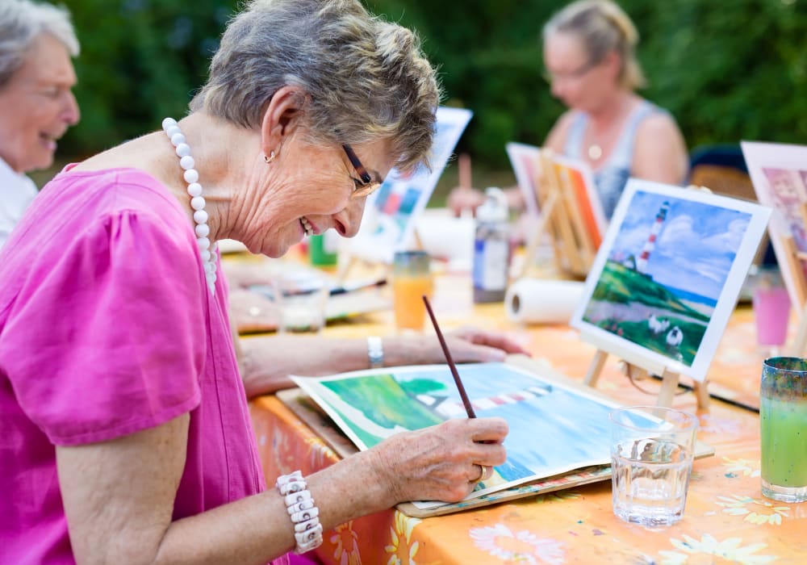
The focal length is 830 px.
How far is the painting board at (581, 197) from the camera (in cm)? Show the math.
Edge pixels: (556, 157), (600, 244)
Real span ≈ 29.3 cm
Apparent span = sqrt((600 - 556)^2 + (244 - 157)^2) = 97 px
Depth = focal length * real span / apparent span = 830 * 29.3 / 97 = 250.7 cm
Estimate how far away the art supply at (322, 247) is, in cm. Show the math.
Edge pixels: (323, 233), (322, 267)
Real span ≈ 11.7 cm
Apparent span = sqrt((323 - 322)^2 + (267 - 233)^2) = 34 px
Depth = focal length * real span / apparent span = 830 * 11.7 / 34 = 285.6 cm
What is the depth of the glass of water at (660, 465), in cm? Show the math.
Edge pixels: (654, 406), (654, 526)
Real span ≈ 15.3 cm
Apparent span = 526 - 406 = 120 px
Depth = focal length * real span / apparent span = 830 * 15.3 / 120 = 105.8 cm
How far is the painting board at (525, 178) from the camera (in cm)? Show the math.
Edge pixels: (529, 145), (529, 212)
Real span ≈ 23.0 cm
Apparent span = 212 - 145 = 67 px
Depth = focal length * real span / apparent span = 830 * 23.0 / 67 = 284.9 cm
